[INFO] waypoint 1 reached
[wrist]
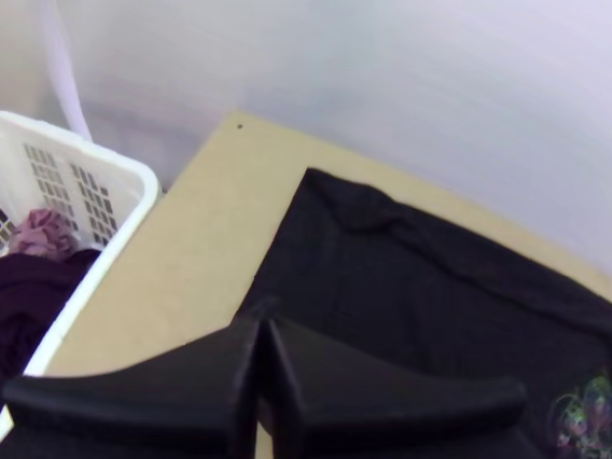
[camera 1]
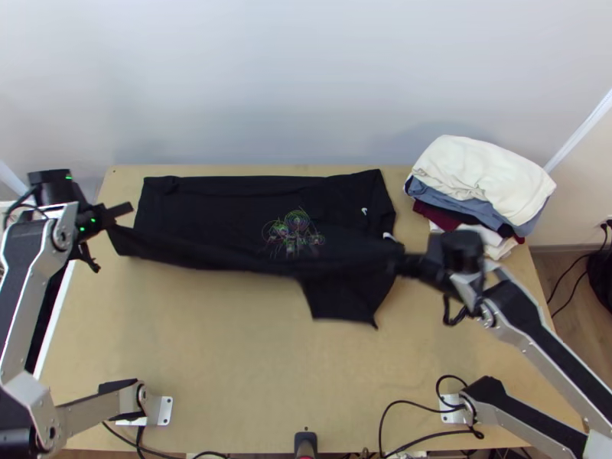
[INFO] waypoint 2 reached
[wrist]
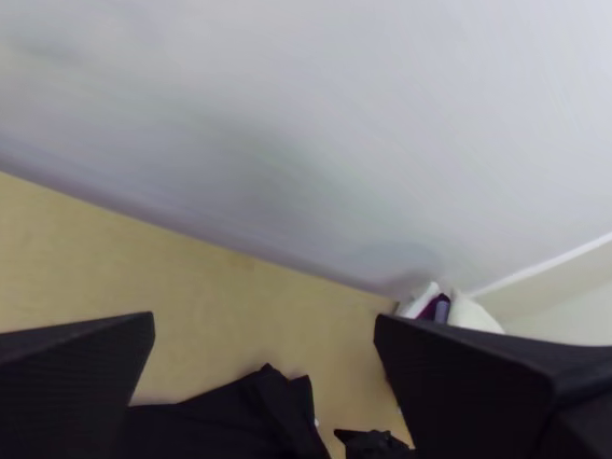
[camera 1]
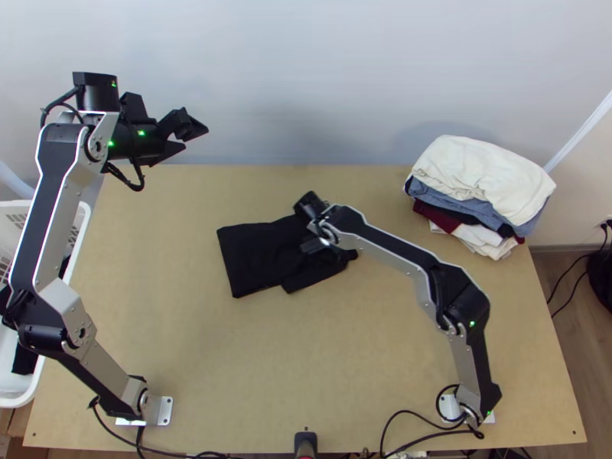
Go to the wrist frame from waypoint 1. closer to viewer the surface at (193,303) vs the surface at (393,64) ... surface at (193,303)
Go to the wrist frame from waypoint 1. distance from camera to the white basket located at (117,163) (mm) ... 416
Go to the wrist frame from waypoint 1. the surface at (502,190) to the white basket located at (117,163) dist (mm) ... 538
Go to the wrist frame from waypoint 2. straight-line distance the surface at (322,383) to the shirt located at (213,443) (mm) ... 217
